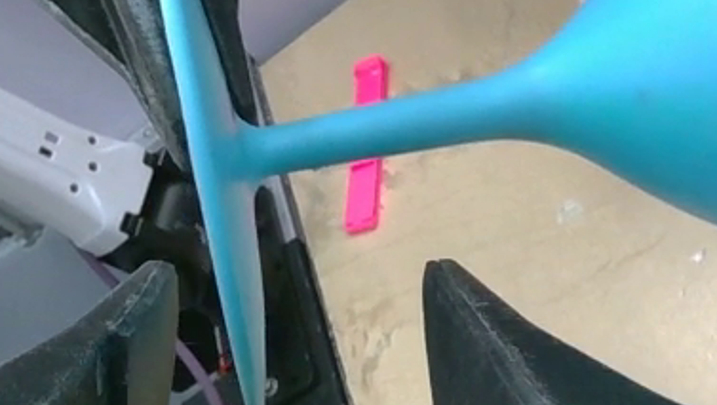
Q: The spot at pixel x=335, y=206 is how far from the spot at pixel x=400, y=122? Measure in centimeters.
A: 51.8 cm
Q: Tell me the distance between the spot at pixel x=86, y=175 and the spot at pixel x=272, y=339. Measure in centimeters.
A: 18.3 cm
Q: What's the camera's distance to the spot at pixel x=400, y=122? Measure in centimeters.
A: 12.4 cm
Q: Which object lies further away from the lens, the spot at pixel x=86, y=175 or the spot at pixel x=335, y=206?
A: the spot at pixel x=335, y=206
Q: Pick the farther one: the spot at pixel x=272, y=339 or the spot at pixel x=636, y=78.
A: the spot at pixel x=272, y=339
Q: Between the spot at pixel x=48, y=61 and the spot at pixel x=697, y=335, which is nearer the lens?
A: the spot at pixel x=697, y=335
